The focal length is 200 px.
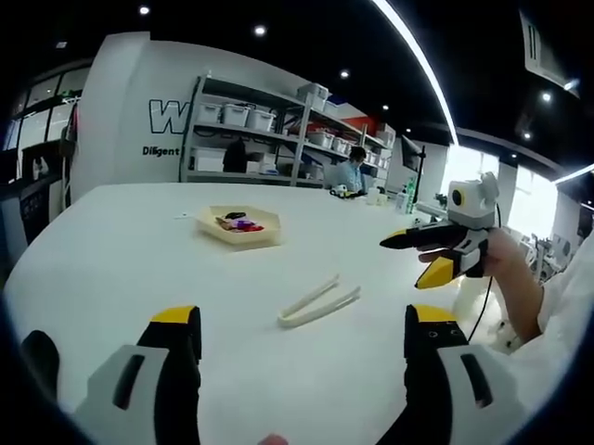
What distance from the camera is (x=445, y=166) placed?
417.8 cm

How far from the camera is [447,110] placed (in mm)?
2340

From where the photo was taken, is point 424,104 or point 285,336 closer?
point 285,336

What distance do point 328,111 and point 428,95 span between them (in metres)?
2.143

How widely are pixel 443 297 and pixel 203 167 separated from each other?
7.607ft

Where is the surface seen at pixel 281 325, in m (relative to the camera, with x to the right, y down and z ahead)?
(-0.023, 0.122, 0.208)

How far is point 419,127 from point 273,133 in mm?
4605

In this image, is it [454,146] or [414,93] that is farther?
[454,146]

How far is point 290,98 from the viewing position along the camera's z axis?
7.288 feet

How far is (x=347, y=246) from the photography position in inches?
19.44

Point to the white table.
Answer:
(111, 250)

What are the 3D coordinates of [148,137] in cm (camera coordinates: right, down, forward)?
(-198.1, -110.1, 177.3)

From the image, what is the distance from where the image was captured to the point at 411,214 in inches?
50.59

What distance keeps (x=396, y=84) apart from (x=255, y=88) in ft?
8.625

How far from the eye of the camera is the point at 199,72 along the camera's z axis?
182.9cm

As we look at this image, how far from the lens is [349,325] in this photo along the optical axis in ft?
0.731

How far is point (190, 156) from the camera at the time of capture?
2.046m

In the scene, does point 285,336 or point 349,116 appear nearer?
point 285,336
